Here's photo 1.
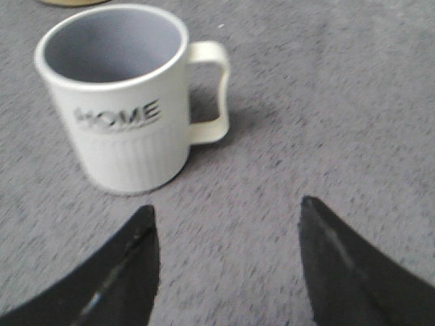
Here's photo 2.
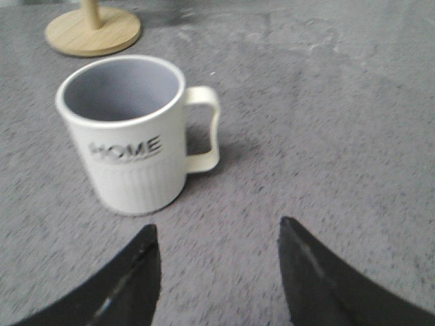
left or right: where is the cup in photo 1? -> Left
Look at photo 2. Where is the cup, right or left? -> Left
